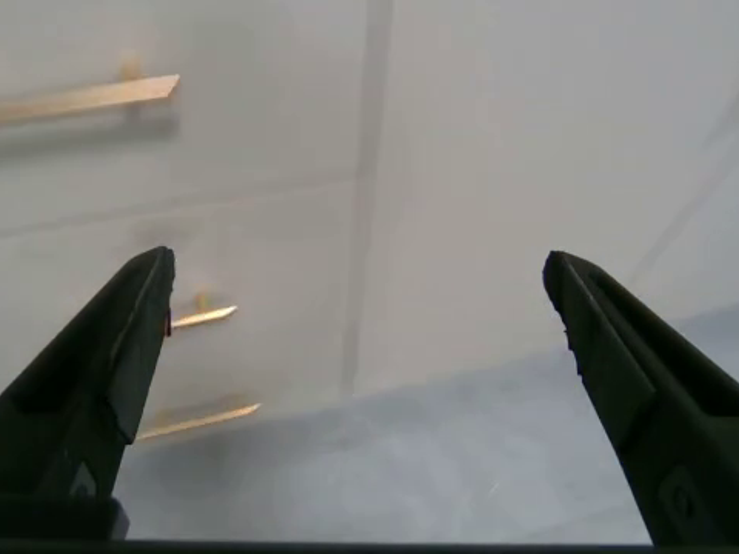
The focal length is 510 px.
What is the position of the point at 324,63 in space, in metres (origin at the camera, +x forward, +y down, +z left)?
(0.330, -0.141, 0.030)

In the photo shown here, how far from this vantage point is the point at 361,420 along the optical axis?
2.798 feet

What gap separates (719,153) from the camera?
566 millimetres

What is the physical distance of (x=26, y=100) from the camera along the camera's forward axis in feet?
0.91

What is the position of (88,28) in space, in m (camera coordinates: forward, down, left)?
(0.262, -0.137, 0.154)

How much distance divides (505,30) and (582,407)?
714 millimetres

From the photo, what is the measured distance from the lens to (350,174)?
412mm

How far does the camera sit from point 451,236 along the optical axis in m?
0.53

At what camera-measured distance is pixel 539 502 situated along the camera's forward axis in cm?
78.9

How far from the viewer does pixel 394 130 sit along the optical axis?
1.291 feet

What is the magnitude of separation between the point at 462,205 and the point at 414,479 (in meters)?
0.49

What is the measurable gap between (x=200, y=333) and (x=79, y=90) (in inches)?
10.96

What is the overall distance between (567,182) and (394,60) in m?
0.26

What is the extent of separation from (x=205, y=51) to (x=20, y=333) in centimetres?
30.5

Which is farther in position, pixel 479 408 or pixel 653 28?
pixel 479 408

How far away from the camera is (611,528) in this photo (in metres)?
0.78

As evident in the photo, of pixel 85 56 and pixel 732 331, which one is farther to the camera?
pixel 732 331

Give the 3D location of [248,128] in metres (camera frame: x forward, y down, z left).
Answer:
(0.346, -0.104, 0.085)

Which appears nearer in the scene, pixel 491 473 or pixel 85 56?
pixel 85 56

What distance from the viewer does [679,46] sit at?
0.43 meters

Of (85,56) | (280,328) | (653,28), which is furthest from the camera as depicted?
(280,328)

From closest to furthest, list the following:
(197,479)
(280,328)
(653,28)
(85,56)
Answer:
1. (85,56)
2. (653,28)
3. (280,328)
4. (197,479)

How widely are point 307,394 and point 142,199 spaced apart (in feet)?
1.37
